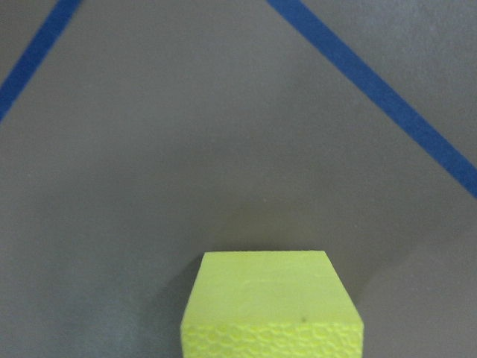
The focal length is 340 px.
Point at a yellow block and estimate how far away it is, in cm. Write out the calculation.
Position in the image: (258, 303)
Edge pixels: (187, 304), (352, 304)
Apparent size = 352 - 187 = 165 px
Real size ≈ 5.8 cm
Depth = focal length × real size / apparent size = 340 × 5.8 / 165 = 12.0 cm
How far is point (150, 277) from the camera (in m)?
0.186
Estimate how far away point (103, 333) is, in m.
0.193
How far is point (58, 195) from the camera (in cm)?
18.1
